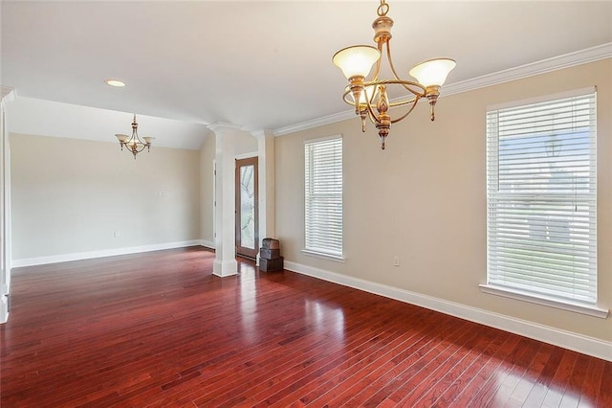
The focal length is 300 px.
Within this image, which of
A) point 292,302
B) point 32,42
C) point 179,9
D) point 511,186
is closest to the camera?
point 179,9

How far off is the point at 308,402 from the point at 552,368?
194 cm

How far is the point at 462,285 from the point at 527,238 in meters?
0.81

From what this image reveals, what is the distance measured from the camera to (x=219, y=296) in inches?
160

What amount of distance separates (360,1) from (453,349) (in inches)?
110

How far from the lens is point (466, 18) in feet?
6.72

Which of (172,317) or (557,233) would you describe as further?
(172,317)

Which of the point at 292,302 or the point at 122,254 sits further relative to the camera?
the point at 122,254

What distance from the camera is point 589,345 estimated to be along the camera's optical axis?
2.54 metres

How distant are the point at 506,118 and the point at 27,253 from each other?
26.5 ft

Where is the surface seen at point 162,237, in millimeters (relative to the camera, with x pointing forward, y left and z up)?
(7551, 3589, -823)

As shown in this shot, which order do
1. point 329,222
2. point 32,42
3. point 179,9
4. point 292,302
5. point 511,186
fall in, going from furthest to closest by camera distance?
point 329,222, point 292,302, point 511,186, point 32,42, point 179,9

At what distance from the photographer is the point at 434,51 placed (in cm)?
249

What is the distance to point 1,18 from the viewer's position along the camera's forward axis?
1986mm

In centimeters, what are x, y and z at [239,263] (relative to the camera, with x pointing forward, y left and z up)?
(608, 133, -120)

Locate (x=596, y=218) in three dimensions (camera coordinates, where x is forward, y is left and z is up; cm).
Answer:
(252, -241, -12)

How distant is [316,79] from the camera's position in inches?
123

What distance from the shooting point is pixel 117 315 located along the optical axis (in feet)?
11.3

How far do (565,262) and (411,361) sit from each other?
1.64 m

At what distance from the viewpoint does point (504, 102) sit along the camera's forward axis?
9.75 ft

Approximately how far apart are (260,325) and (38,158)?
233 inches

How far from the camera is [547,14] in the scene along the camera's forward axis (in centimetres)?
202

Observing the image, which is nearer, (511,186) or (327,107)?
(511,186)
